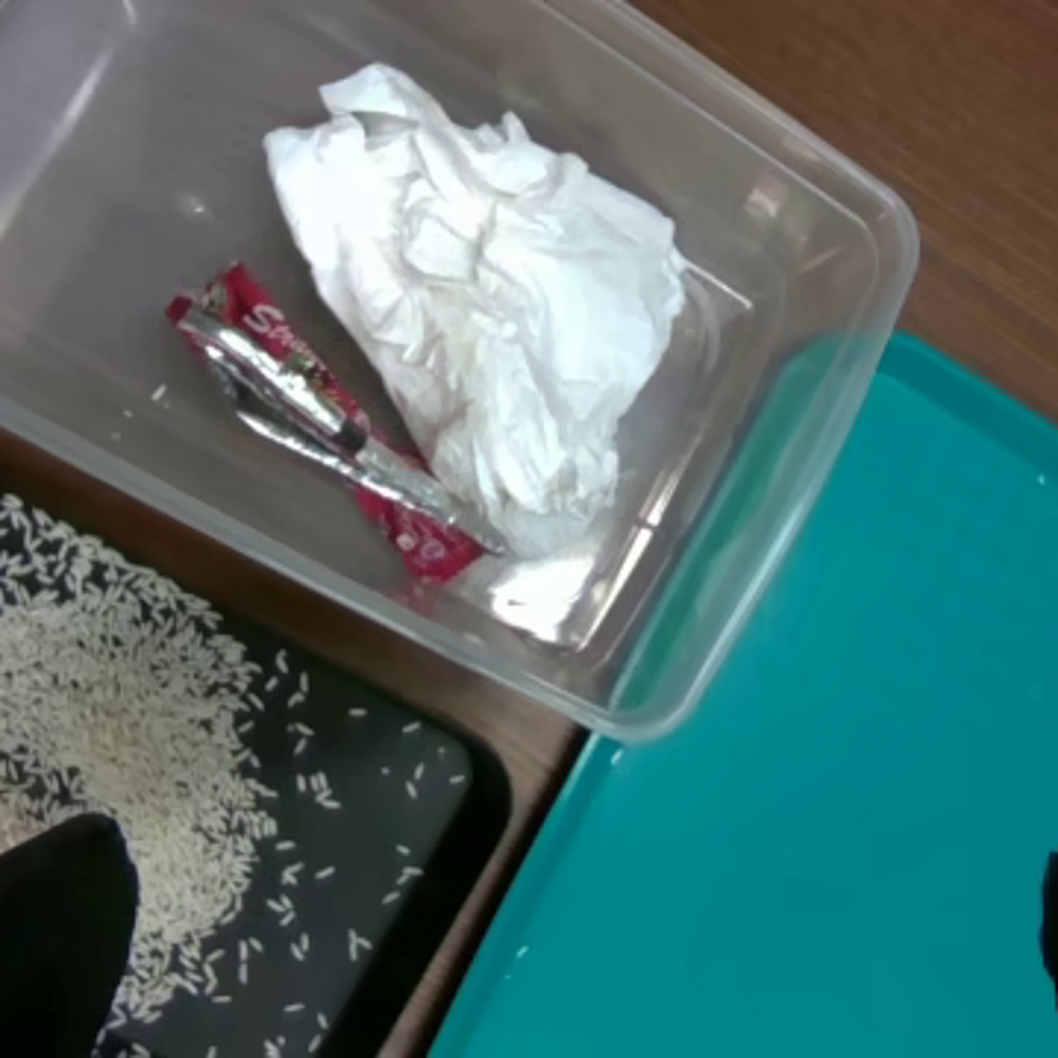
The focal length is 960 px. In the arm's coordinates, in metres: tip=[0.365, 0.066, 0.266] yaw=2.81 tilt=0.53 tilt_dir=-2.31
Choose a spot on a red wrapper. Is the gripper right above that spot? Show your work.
Red wrapper: pixel (436, 548)
Spot straight below the gripper: (451, 668)
Offset right in the image ≈ 0.000 m
Offset up in the image ≈ 0.034 m
Image right, in the arm's axes = (cos(yaw), sin(yaw)) = (cos(2.81), sin(2.81)) = (-0.946, 0.326)
Image up, in the arm's axes = (-sin(yaw), cos(yaw)) = (-0.326, -0.946)
Move = offset right * image right + offset up * image up = 0.000 * (-0.946, 0.326) + 0.034 * (-0.326, -0.946) = (-0.011, -0.032) m
Goal = tip + move = (0.365, 0.066) + (-0.011, -0.032) = (0.354, 0.034) m
Length of the move = sqrt((-0.011)^2 + (-0.032)^2) = 0.034 m
Lined up (within 0.02 m)? 0.034 >= 0.02, so no
